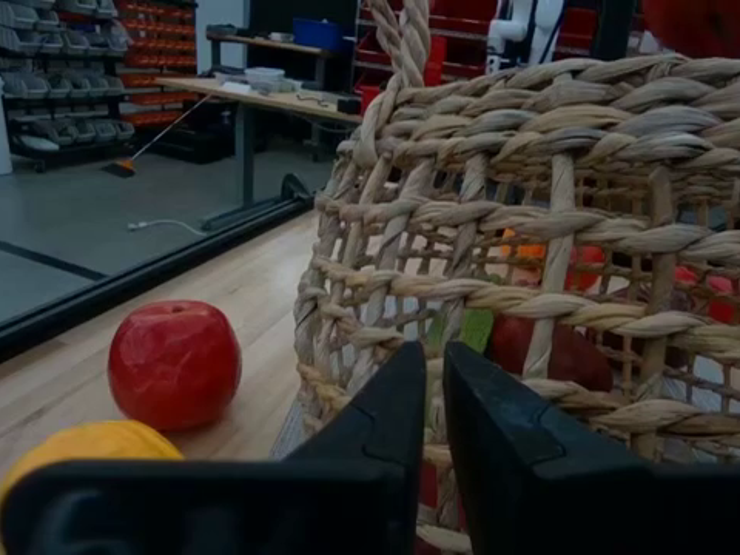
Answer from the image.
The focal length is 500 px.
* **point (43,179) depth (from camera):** 312.9 cm
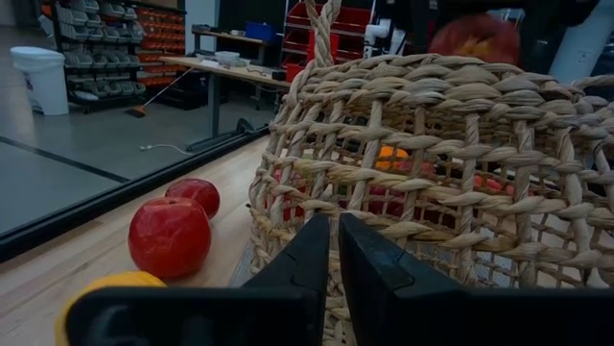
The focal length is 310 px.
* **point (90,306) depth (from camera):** 3.3 cm
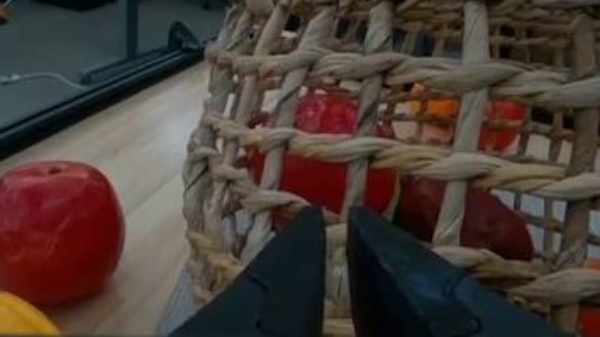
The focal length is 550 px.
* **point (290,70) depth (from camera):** 12.3 cm
